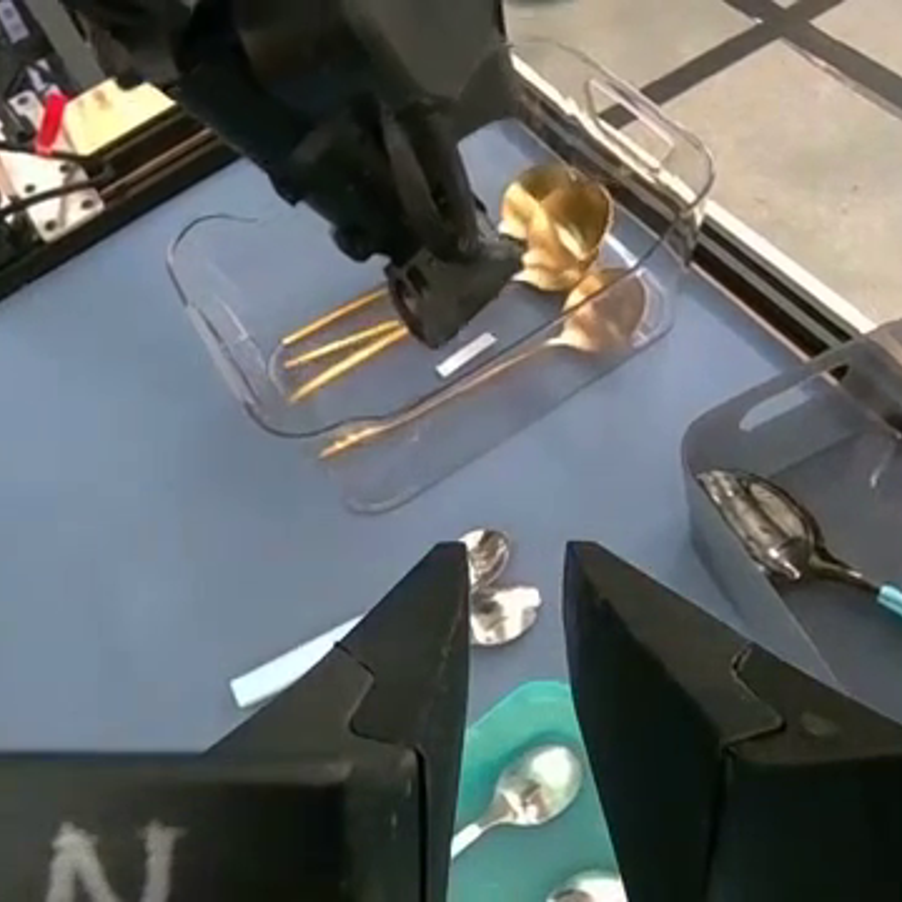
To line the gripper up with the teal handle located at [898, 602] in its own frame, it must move 5.3 in down.
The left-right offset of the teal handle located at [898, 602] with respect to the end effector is 7.3 in to the right.
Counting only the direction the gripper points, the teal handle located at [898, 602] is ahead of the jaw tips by 8.4 in.
